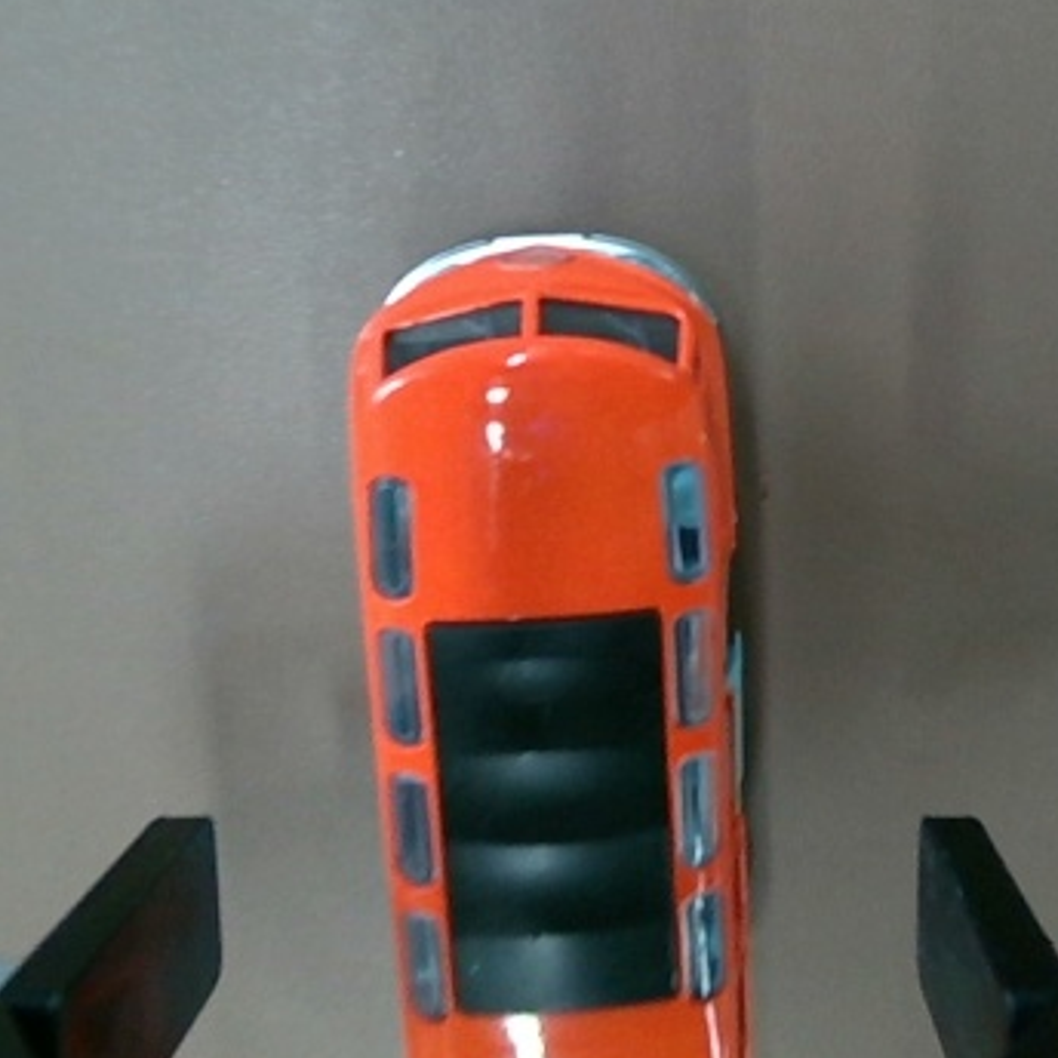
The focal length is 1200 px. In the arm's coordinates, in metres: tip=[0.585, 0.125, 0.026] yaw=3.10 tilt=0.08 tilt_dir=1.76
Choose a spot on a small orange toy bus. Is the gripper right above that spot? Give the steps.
Small orange toy bus: pixel (545, 718)
Going straight down, the gripper lands at: (571, 839)
Offset right in the picture ≈ -0.001 m
Offset up in the picture ≈ 0.027 m
Picture right, in the arm's axes = (cos(yaw), sin(yaw)) = (cos(3.10), sin(3.10)) = (-0.999, 0.042)
Picture up, in the arm's axes = (-sin(yaw), cos(yaw)) = (-0.042, -0.999)
Move = offset right × picture right + offset up × picture up = -0.001 × (-0.999, 0.042) + 0.027 × (-0.042, -0.999) = (0.000, -0.027) m
Goal = tip + move = (0.585, 0.125) + (0.000, -0.027) = (0.585, 0.098) m
Length of the move = √(0.000² + (-0.027)²) = 0.027 m
Lined up (within 0.02 m)? 0.027 ≥ 0.02, so no
